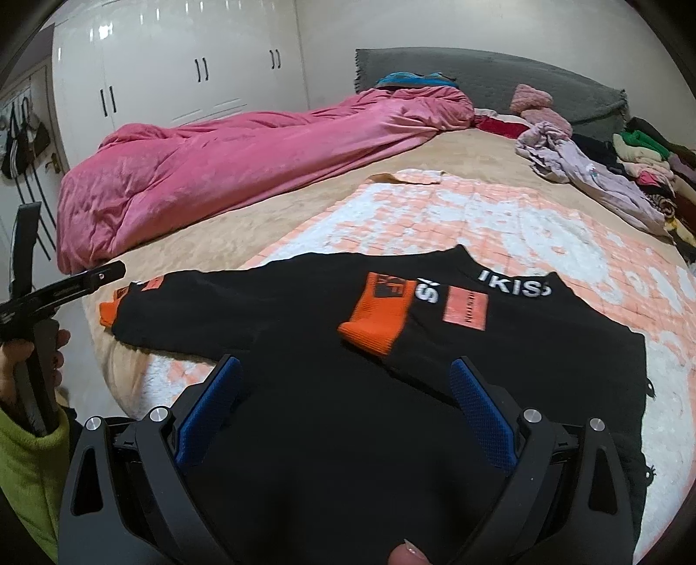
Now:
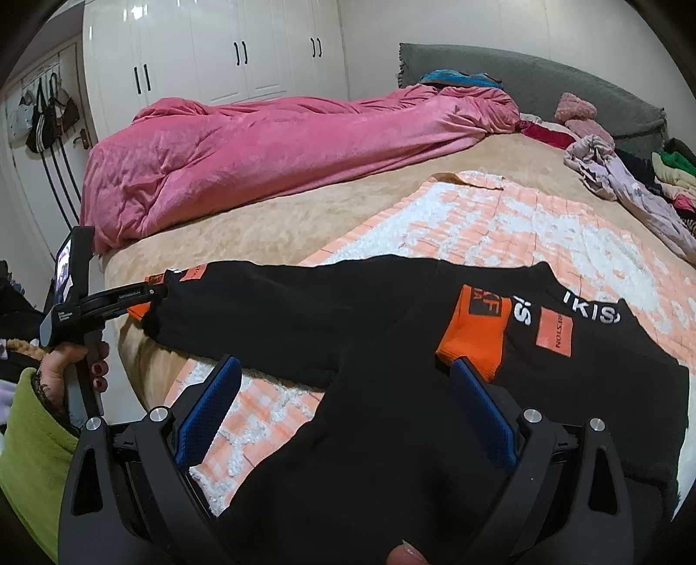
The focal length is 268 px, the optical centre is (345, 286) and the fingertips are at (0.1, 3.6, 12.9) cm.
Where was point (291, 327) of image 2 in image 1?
[223, 319]
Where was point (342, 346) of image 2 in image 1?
[256, 329]
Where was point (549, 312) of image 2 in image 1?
[459, 290]
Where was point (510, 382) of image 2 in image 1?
[410, 354]
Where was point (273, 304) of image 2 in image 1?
[212, 302]
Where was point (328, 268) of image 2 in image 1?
[258, 269]
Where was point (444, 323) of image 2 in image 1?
[351, 307]
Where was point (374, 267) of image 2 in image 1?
[294, 264]
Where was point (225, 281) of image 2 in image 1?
[177, 288]
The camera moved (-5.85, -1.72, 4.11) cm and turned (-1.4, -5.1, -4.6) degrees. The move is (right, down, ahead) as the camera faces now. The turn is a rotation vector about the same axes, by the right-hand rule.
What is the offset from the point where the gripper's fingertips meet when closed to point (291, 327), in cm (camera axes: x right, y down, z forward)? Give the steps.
Same point in image 1: (223, 319)
Lens distortion: too large to triangulate
Depth by eye ~ 22.9 cm
Right of the camera ~ -4.8 cm
Down from the camera ~ 3.7 cm
From the fingertips = (right, down, depth) - fingertips = (-4.8, 3.7, 22.9) - (0.1, 3.6, 12.9) = (-4.9, 0.1, 10.0) cm
Between the fingers? no
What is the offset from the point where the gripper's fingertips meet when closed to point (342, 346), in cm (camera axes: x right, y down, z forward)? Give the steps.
Same point in image 1: (256, 329)
Lens distortion: too large to triangulate
Depth by eye ~ 20.1 cm
Right of the camera = (x - centre x) * depth / focal length = (342 - 345) * 20.1 / 268 = -0.2 cm
Down from the camera = (y - centre y) * depth / focal length = (346 - 286) * 20.1 / 268 = 4.5 cm
From the fingertips = (right, down, depth) - fingertips = (-0.2, 4.5, 20.1) - (0.1, 3.6, 12.9) = (-0.3, 0.9, 7.2) cm
Between the fingers? no
